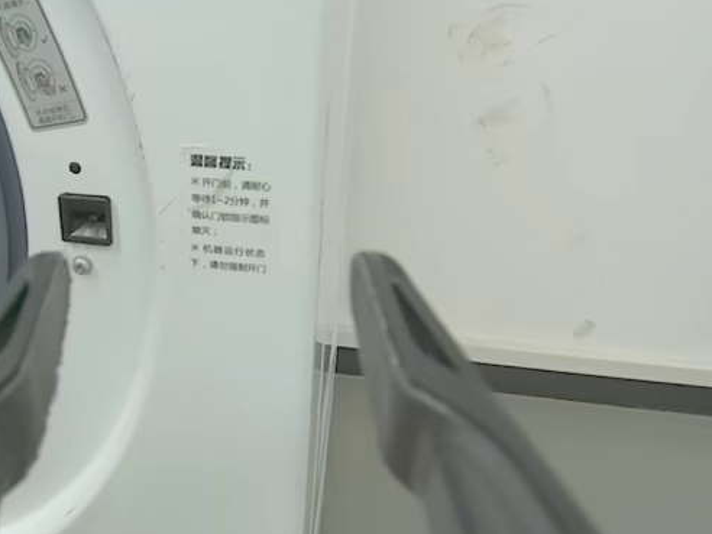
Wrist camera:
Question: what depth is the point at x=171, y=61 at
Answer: about 0.237 m

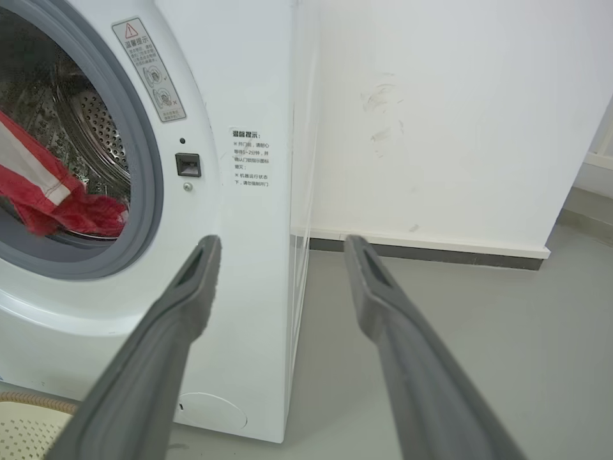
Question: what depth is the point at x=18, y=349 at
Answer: about 0.461 m

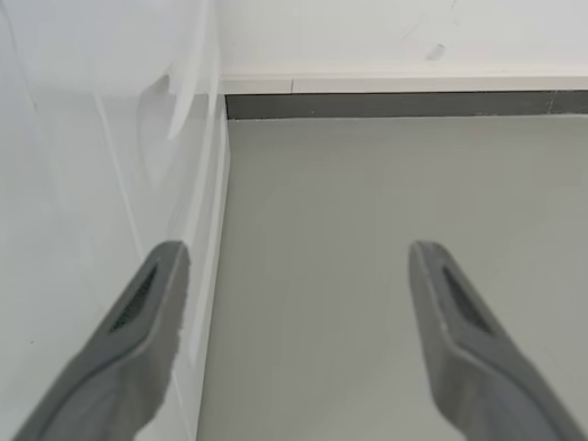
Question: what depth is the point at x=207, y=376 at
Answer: about 0.554 m

